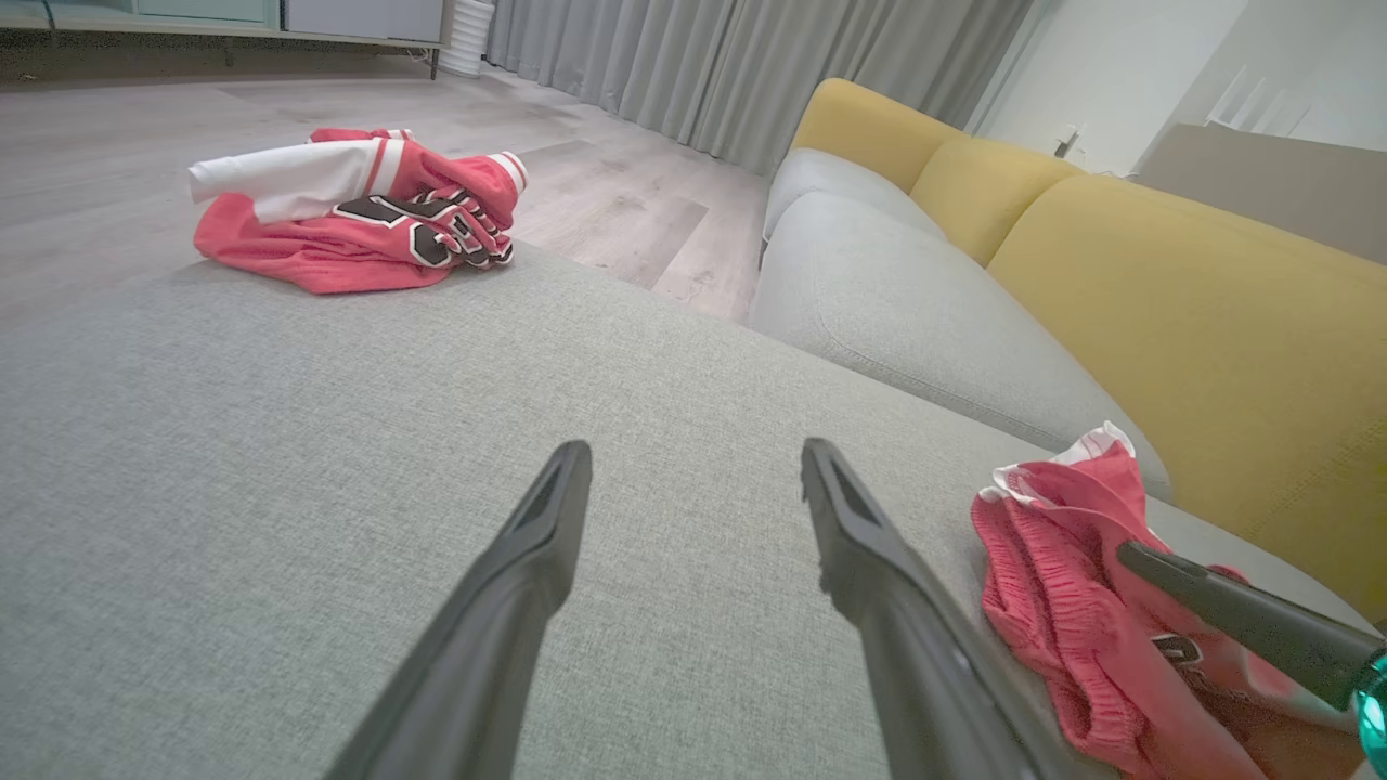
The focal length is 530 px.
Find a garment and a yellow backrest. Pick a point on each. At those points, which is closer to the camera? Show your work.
Garment: at (353, 215), depth ≈ 32.6 cm
Yellow backrest: at (1216, 315), depth ≈ 77.3 cm
Comparison: 32.6 < 77.3
Closer to the camera: garment
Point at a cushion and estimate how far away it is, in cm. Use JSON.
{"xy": [879, 299], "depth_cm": 75.8}
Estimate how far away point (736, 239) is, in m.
2.10
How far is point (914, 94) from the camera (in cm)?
322.6
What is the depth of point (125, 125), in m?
1.16
